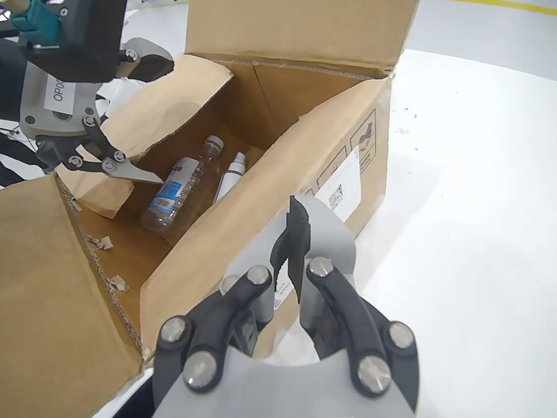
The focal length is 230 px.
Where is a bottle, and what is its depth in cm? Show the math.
Position in the image: (178, 202)
Opposite edges: (158, 233), (220, 139)
Apparent size = √((220 − 158)² + (233 − 139)²) = 113 px
Actual size ≈ 16.6 cm
Depth = focal length × actual size ÷ apparent size = 230 × 16.6 ÷ 113 = 33.8 cm
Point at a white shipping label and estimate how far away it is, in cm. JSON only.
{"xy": [340, 193], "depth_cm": 18.4}
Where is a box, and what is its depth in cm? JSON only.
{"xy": [287, 63], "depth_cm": 21.6}
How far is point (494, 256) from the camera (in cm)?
21.9
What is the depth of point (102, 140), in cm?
18.8
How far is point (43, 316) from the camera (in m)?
0.14
